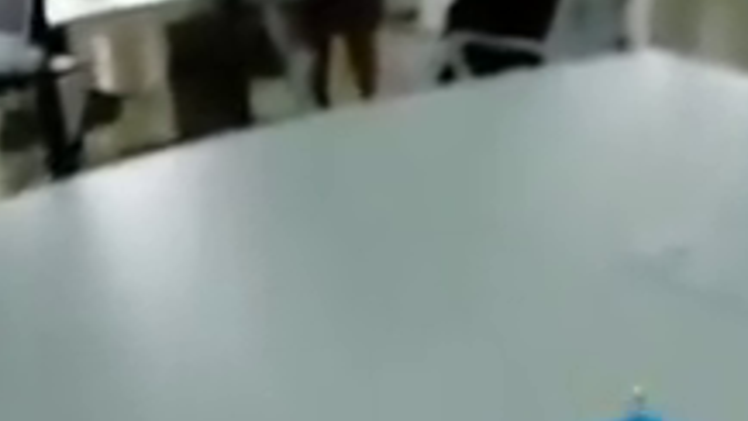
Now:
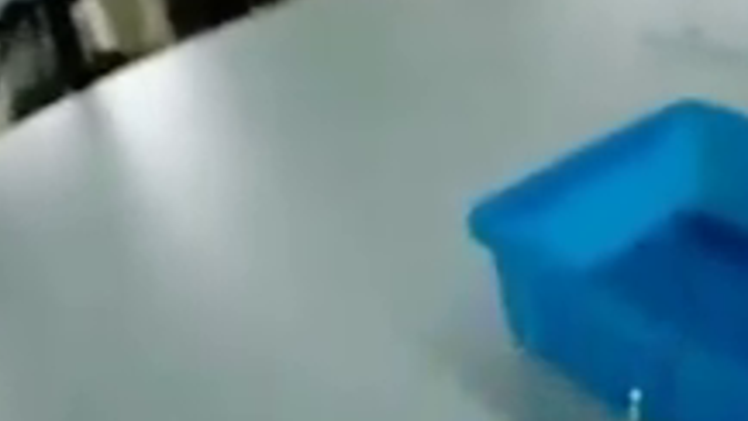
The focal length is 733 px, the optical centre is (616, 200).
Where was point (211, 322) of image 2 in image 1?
out of view
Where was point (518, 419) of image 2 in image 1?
out of view
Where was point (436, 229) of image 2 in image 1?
out of view
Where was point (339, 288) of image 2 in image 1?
out of view
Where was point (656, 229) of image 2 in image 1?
out of view
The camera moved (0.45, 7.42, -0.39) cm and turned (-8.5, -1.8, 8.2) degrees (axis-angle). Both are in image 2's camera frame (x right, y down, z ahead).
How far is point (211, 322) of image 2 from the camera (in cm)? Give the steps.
Same point in image 1: out of view, so can't triangulate
Depth ≈ 29.0 cm
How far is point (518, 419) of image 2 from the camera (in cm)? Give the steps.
Same point in image 1: out of view, so can't triangulate
Depth ≈ 24.2 cm
